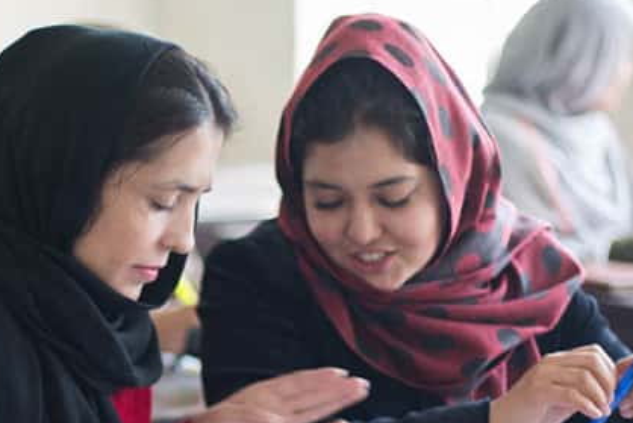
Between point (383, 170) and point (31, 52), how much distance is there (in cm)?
40

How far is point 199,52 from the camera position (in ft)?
23.5

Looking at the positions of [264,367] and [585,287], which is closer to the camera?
[264,367]

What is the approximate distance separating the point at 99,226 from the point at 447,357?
1.64ft

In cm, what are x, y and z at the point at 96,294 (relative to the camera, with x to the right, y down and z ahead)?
(-20, 7, 160)

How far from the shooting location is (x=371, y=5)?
6.61 metres

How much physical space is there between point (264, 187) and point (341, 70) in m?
4.20

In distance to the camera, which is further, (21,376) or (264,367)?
(264,367)

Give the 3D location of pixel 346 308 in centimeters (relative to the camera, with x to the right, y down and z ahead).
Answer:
(3, 10, 194)

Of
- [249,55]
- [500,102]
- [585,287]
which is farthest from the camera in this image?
[249,55]

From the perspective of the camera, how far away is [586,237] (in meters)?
3.99

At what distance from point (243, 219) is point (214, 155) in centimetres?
361

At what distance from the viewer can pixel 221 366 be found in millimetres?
1921

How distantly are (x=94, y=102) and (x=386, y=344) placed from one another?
52 centimetres

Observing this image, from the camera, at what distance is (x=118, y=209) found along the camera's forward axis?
1582mm

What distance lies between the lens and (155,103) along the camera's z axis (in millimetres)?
1571

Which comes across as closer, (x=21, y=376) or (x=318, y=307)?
(x=21, y=376)

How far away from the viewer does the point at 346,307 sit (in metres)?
1.94

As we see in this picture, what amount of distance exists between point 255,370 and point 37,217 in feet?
1.31

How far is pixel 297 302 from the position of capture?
194 centimetres

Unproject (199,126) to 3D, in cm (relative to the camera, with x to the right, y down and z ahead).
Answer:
(-10, -7, 160)

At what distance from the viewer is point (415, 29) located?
6.43ft

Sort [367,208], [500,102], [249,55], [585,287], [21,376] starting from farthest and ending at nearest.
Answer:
[249,55]
[500,102]
[585,287]
[367,208]
[21,376]
